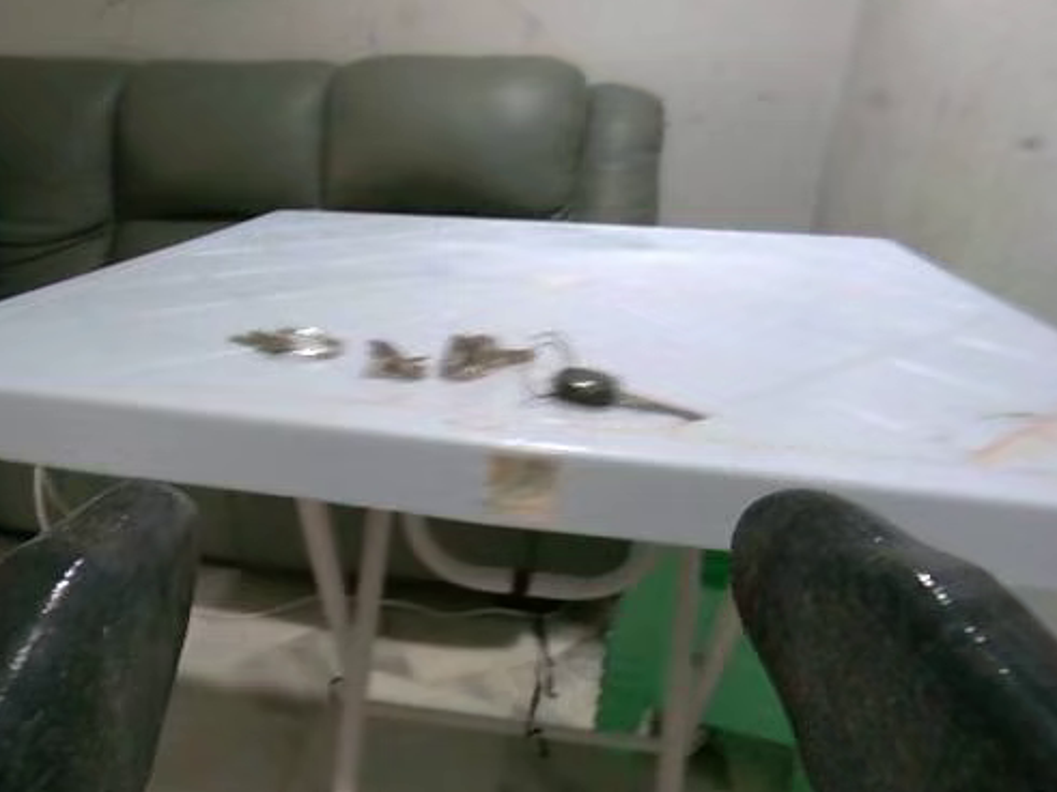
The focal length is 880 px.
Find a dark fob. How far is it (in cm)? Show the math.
Position in the image: (593, 388)
Edge pixels: (553, 382), (619, 391)
Size in the image = √((619 - 553)² + (391 - 382)²) = 67 px
Physical size ≈ 3.4 cm
Distance = focal length × physical size / size in the image = 880 × 3.4 / 67 = 44.7 cm
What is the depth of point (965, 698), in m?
0.06
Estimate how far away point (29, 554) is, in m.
0.08
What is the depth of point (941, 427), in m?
0.43
